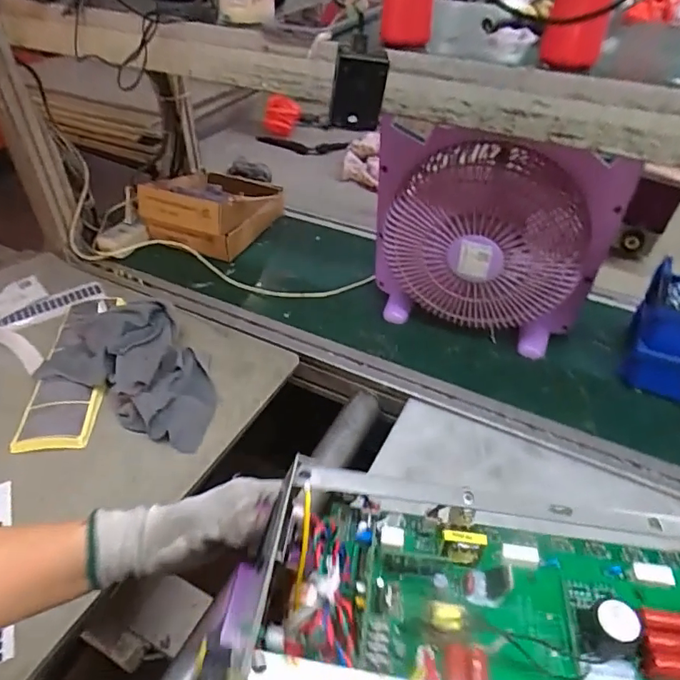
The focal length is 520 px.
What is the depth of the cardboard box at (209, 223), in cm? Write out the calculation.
Endpoints: (137, 185), (280, 216)
Physical size ≈ 28.5 cm
Apparent size = √((280 − 137)² + (216 − 185)²) = 146 px
Depth = focal length × physical size ÷ apparent size = 520 × 28.5 ÷ 146 = 101.5 cm
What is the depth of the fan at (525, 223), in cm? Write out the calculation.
Endpoints: (380, 124), (641, 175)
Physical size ≈ 37.6 cm
Apparent size = √((641 − 380)² + (175 − 124)²) = 266 px
Depth = focal length × physical size ÷ apparent size = 520 × 37.6 ÷ 266 = 73.5 cm
